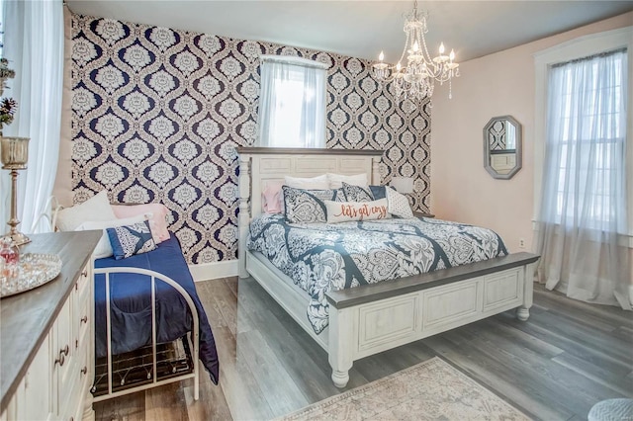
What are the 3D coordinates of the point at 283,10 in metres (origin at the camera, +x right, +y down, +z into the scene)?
(-0.29, -1.76, 3.20)

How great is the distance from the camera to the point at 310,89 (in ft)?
14.5

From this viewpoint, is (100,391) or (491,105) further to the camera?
(491,105)

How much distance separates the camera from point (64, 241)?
155 cm

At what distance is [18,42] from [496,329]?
3.58 m

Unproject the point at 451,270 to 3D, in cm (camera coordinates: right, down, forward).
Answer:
(97, 43, 261)

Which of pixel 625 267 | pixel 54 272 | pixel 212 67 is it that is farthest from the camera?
pixel 212 67

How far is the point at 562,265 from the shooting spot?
3.71 meters

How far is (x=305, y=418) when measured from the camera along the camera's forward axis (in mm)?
1841

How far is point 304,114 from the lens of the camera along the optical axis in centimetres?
439

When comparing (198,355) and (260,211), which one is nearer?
(198,355)

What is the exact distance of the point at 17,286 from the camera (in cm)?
97

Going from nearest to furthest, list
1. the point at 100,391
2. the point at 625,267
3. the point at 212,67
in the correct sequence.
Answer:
the point at 100,391 → the point at 625,267 → the point at 212,67

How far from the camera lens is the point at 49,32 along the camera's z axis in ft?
8.02

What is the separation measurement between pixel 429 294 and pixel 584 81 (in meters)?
2.77

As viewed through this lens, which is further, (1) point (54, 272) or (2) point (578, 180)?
(2) point (578, 180)

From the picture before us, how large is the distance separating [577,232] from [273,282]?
298 cm

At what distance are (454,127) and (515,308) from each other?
2699mm

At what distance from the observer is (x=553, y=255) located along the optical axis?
12.5 feet

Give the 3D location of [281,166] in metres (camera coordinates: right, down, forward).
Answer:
(-0.40, -0.50, 4.14)

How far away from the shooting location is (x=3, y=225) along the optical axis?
5.58 feet

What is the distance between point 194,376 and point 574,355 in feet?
7.99

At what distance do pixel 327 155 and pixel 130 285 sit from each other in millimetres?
2873
